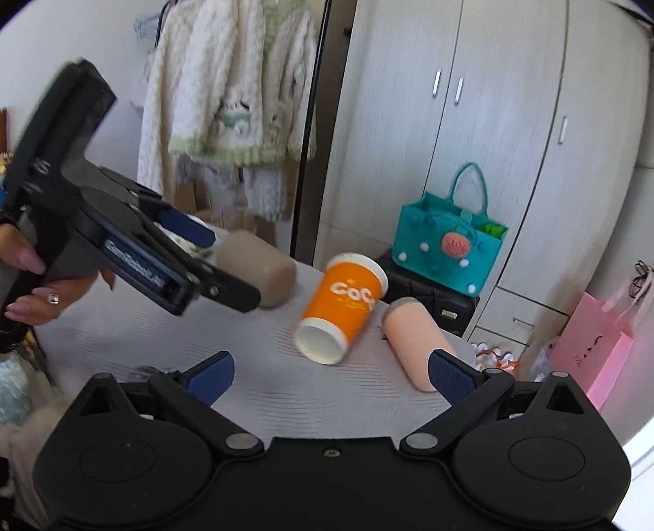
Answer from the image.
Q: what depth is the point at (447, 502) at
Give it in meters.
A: 0.040 m.
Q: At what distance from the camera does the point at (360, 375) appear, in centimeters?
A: 33.6 cm.
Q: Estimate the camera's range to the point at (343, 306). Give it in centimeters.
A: 33.6 cm.
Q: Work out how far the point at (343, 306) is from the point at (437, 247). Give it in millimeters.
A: 550 mm.
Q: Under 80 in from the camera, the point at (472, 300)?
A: Yep.
